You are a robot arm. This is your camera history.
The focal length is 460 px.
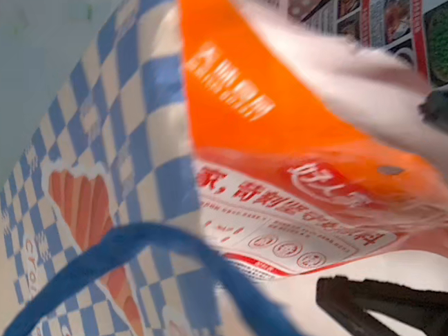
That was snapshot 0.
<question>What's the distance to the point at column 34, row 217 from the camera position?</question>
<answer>~8 inches.</answer>
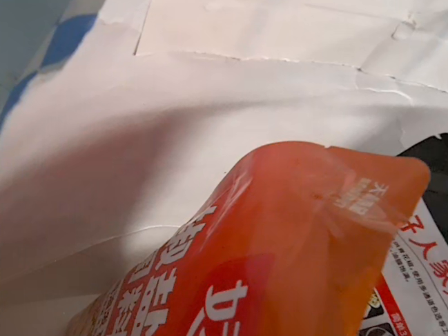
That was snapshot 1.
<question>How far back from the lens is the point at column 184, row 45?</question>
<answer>~6 inches.</answer>
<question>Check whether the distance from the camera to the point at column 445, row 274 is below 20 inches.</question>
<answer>Yes.</answer>
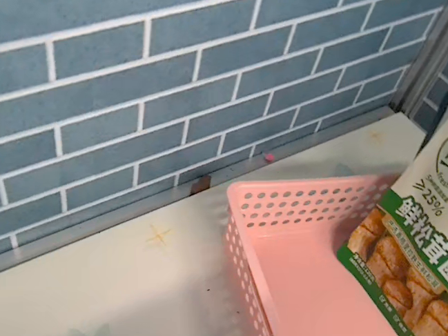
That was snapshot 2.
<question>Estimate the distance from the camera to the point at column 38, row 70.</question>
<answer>~15 inches.</answer>
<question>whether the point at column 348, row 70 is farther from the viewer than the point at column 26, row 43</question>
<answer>Yes.</answer>
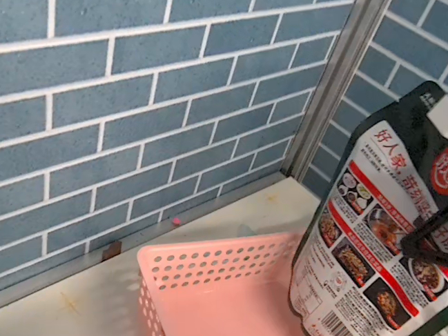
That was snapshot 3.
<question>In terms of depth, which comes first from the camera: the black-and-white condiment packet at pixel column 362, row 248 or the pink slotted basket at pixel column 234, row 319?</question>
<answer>The black-and-white condiment packet.</answer>
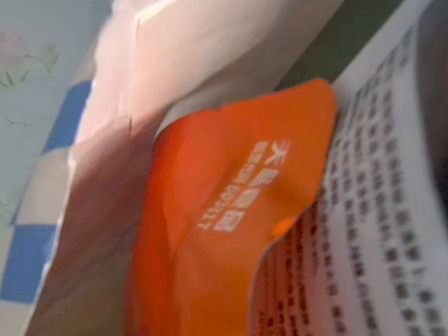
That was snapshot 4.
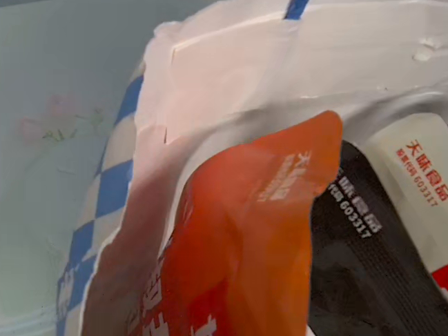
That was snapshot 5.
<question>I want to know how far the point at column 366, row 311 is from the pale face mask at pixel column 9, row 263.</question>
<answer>~11 inches.</answer>
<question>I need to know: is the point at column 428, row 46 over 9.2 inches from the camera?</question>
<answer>No.</answer>
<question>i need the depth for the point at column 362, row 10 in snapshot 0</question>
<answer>~18 inches.</answer>
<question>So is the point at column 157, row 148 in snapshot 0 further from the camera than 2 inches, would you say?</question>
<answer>Yes.</answer>
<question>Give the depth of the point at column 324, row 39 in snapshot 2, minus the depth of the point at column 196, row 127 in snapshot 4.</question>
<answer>18 inches.</answer>
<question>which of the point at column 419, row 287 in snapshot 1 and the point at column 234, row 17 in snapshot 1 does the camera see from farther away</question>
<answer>The point at column 419, row 287 in snapshot 1.</answer>
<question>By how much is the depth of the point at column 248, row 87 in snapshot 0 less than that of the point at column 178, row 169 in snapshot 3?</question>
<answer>19 inches.</answer>
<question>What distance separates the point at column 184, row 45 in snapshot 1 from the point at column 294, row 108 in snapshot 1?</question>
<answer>~3 inches.</answer>
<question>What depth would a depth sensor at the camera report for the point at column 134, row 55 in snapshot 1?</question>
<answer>~5 inches.</answer>
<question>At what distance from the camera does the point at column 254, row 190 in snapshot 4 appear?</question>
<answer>~4 inches.</answer>
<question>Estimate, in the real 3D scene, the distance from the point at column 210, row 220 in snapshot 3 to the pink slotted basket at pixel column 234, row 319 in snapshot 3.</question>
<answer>~7 inches.</answer>
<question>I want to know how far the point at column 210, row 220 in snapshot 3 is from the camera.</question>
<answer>~26 inches.</answer>
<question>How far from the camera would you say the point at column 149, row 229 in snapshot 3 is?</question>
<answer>~25 inches.</answer>
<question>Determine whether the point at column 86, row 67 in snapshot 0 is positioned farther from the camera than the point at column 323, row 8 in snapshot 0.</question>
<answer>No.</answer>
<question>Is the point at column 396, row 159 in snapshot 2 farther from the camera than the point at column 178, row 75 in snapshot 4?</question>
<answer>Yes.</answer>
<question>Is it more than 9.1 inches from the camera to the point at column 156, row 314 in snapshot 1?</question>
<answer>No.</answer>
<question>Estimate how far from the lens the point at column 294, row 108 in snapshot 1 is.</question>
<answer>~8 inches.</answer>
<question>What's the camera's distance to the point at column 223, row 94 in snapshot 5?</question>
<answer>~6 inches.</answer>
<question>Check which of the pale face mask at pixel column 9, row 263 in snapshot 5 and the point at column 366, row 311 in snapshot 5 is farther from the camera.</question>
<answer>The pale face mask at pixel column 9, row 263 in snapshot 5.</answer>
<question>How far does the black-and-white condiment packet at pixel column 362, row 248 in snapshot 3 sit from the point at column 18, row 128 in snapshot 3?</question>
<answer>~13 inches.</answer>
